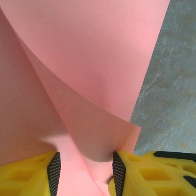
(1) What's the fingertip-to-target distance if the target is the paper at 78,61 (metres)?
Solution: Roughly 0.055 m.
